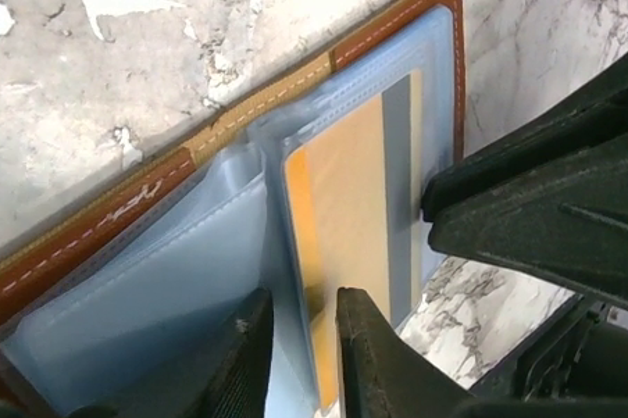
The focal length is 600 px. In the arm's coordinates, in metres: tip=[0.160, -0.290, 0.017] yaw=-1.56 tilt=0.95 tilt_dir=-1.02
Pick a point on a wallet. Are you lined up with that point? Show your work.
Wallet: pixel (142, 300)
Going straight down, the gripper lands at: (300, 297)
Offset right in the image ≈ -0.041 m
Offset up in the image ≈ 0.017 m
Image right, in the arm's axes = (cos(yaw), sin(yaw)) = (cos(-1.56), sin(-1.56)) = (0.011, -1.000)
Image up, in the arm's axes = (-sin(yaw), cos(yaw)) = (1.000, 0.011)
Move = offset right × image right + offset up × image up = -0.041 × (0.011, -1.000) + 0.017 × (1.000, 0.011) = (0.017, 0.041) m
New position = tip + move = (0.160, -0.290) + (0.017, 0.041) = (0.177, -0.249) m
Length of the move = √(0.017² + 0.041²) = 0.044 m
Lined up (within 0.02 m)? 0.044 ≥ 0.02, so no
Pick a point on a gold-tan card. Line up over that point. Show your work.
Gold-tan card: pixel (343, 197)
Going straight down, the gripper lands at: (300, 297)
Offset right in the image ≈ 0.017 m
Offset up in the image ≈ 0.021 m
Image right, in the arm's axes = (cos(yaw), sin(yaw)) = (cos(-1.56), sin(-1.56)) = (0.011, -1.000)
Image up, in the arm's axes = (-sin(yaw), cos(yaw)) = (1.000, 0.011)
Move = offset right × image right + offset up × image up = 0.017 × (0.011, -1.000) + 0.021 × (1.000, 0.011) = (0.021, -0.017) m
New position = tip + move = (0.160, -0.290) + (0.021, -0.017) = (0.181, -0.307) m
Length of the move = √(0.021² + (-0.017)²) = 0.027 m
Lined up to begin with (within 0.02 m)? 0.027 ≥ 0.02, so no
